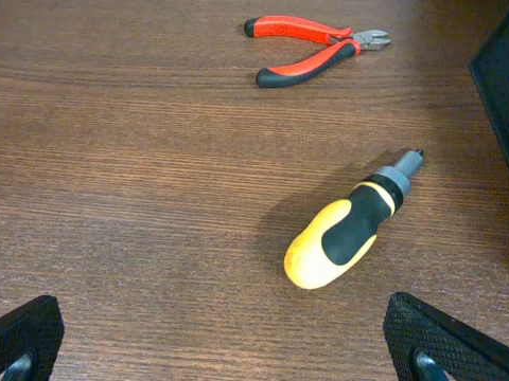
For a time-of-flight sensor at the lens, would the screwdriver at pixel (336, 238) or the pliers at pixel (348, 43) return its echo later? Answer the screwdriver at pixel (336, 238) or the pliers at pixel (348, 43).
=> the pliers
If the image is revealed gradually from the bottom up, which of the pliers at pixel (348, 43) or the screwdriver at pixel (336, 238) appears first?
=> the screwdriver
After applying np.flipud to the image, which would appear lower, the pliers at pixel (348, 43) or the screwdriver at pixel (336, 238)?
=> the pliers
